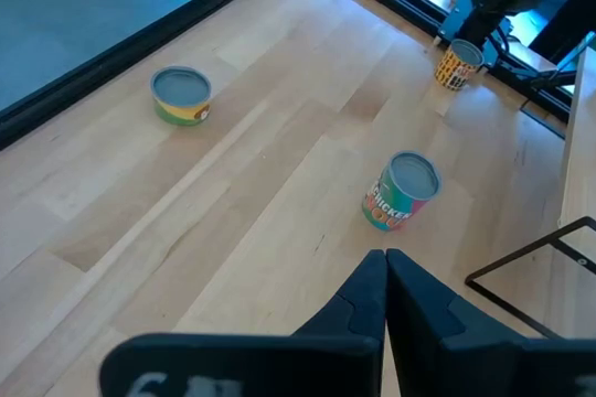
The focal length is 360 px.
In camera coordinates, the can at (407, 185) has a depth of 39.5 centimeters.
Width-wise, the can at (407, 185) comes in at 5.8 centimeters.
